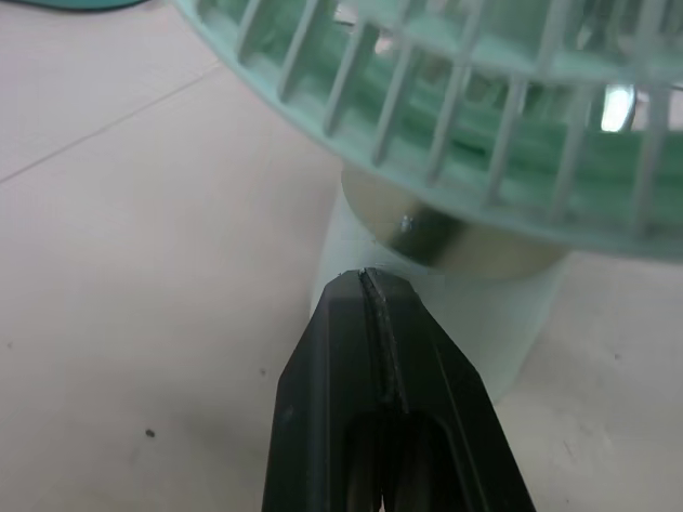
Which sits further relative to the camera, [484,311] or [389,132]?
[484,311]

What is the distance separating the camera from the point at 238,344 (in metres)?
0.14

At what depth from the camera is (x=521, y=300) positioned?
0.11 meters

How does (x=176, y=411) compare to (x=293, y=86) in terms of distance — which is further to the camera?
(x=176, y=411)

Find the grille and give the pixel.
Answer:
(482, 105)

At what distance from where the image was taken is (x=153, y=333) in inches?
5.62

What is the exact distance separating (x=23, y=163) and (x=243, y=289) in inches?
5.77

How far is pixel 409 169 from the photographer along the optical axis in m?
0.07

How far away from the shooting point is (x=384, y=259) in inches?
4.01

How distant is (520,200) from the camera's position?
2.42 inches

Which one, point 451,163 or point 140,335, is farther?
point 140,335

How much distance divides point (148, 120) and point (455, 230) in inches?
8.74

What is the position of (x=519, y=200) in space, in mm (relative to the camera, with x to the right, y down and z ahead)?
(26, -8, 62)

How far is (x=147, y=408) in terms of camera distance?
4.90 inches

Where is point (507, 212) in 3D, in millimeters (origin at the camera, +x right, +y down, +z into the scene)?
(24, -6, 62)

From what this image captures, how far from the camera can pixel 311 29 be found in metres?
0.07

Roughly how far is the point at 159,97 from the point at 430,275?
0.789 feet
